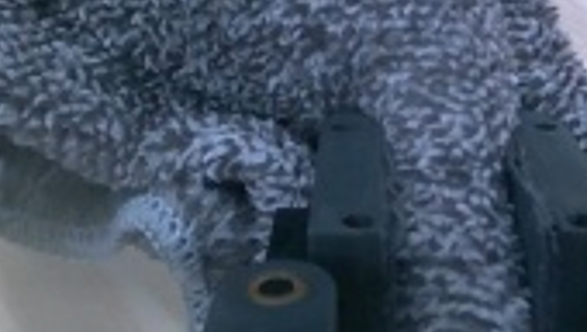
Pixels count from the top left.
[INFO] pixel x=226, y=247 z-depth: 4 inches
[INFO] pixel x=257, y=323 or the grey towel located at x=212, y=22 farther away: the grey towel located at x=212, y=22
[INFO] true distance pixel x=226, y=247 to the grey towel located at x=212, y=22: 1 inch
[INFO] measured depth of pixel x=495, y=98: 4 inches
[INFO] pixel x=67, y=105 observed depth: 4 inches
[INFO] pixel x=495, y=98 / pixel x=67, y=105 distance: 2 inches
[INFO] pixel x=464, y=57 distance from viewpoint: 4 inches
